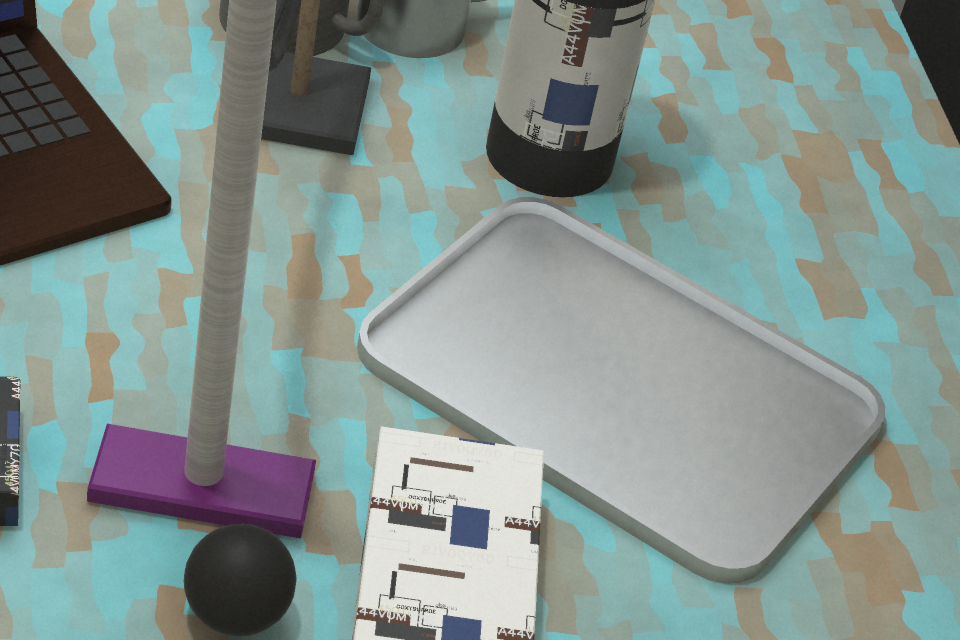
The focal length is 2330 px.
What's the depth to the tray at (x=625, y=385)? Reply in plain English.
Around 1.4 m.
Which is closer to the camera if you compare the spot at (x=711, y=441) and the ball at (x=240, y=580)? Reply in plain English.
The ball at (x=240, y=580) is closest.
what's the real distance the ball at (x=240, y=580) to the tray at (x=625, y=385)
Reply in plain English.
Just about 0.3 m.
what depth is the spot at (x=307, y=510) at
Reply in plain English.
Approximately 1.3 m.
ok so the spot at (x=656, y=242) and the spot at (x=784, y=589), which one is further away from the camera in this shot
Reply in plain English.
That's the spot at (x=656, y=242).
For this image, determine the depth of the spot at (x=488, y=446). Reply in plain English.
Estimated at 1.3 m.
